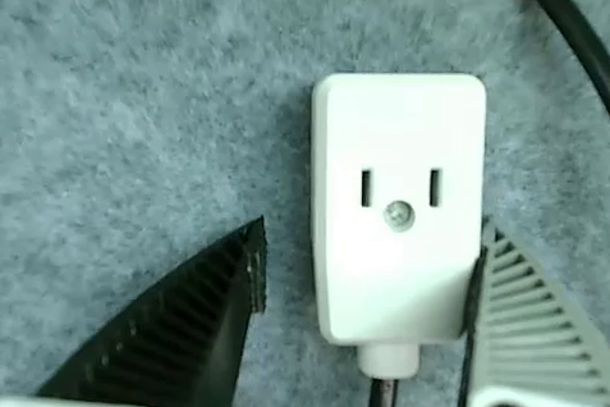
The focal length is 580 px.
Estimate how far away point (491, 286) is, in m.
0.10
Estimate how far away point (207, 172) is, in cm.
12.5
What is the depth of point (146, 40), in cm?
12.1
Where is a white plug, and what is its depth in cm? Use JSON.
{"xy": [398, 140], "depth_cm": 10.9}
